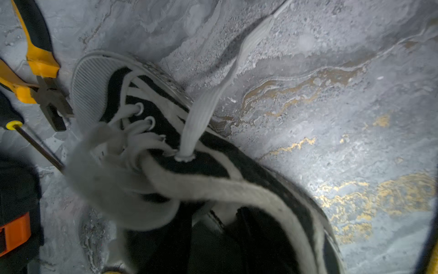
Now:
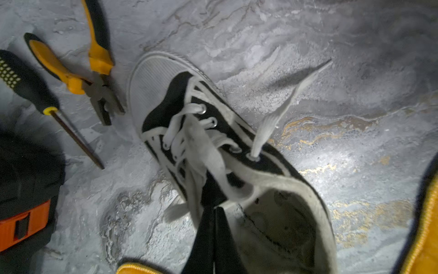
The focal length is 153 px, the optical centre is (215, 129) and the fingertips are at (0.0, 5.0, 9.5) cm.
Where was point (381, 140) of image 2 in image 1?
[374, 93]
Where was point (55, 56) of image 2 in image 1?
[11, 69]
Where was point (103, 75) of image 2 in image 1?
[48, 79]
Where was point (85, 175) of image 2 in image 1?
[58, 185]
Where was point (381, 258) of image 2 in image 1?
[397, 254]
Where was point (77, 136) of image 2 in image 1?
[43, 147]
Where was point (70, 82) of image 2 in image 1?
[18, 92]
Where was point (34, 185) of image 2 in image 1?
[1, 201]
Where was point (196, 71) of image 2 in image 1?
[132, 62]
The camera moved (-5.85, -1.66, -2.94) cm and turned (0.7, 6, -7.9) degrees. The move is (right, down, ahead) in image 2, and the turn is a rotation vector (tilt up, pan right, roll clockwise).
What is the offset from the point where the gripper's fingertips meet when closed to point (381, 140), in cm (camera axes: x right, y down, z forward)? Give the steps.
Same point in image 1: (374, 93)
Lens distortion: small
With the camera's turn undone = (374, 93) rotated by (-0.7, -6, 7.9) degrees = (346, 117)
Parallax in x = 346 − 381 = -35 px
Pixels from centre = 346 − 215 = 131 px
Depth = (focal length × move right − pixels from centre × move ahead) ÷ parallax = (153 × (-5.85) − 131 × (-2.94)) ÷ (-35) = (-895.05 − (-385.14)) ÷ (-35) = -509.91 ÷ (-35) = 14.6 cm
Right of the camera = (x − centre x) × depth ÷ focal length = (381 − 215) × 14.6 ÷ 153 = 15.8 cm
Down from the camera = (y − centre y) × depth ÷ focal length = (140 − 129) × 14.6 ÷ 153 = 1.0 cm
From the fingertips = (right, down, depth) − fingertips = (15.8, 1.0, 14.6) − (0.0, 5.0, 9.5) = (15.8, -4.0, 5.1) cm
If I closed now, would that point be between the fingertips? no
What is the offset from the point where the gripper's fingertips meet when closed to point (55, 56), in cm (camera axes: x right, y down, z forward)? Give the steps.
Same point in image 1: (11, 69)
Lens distortion: small
With the camera's turn undone = (11, 69) rotated by (-0.7, -6, 7.9) degrees = (-27, 29)
Parallax in x = -27 − 55 = -82 px
Pixels from centre = -27 − 215 = -242 px
Depth = (focal length × move right − pixels from centre × move ahead) ÷ parallax = (153 × (-5.85) − (-242) × (-2.94)) ÷ (-82) = (-895.05 − 711.48) ÷ (-82) = -1606.53 ÷ (-82) = 19.6 cm
Right of the camera ≈ -20.6 cm
Down from the camera ≈ -8.8 cm
From the fingertips = (right, down, depth) − fingertips = (-20.6, -8.8, 19.6) − (0.0, 5.0, 9.5) = (-20.6, -13.8, 10.1) cm
If I closed now, would that point be between the fingertips? no
